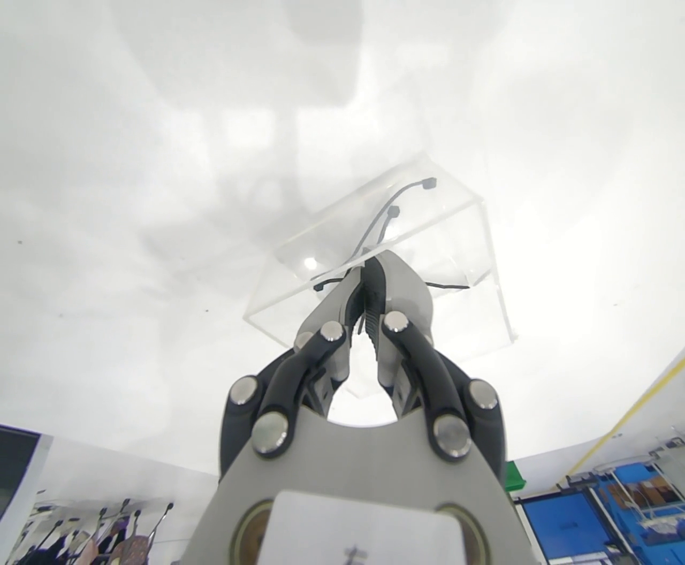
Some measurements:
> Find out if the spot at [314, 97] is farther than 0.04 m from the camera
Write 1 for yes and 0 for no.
1
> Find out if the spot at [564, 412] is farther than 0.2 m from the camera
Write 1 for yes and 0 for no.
1
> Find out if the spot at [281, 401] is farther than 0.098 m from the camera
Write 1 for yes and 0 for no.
0
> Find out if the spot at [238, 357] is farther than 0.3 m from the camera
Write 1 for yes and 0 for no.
0
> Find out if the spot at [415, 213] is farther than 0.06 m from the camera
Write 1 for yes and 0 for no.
1
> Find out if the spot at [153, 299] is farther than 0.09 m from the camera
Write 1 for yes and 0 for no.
1
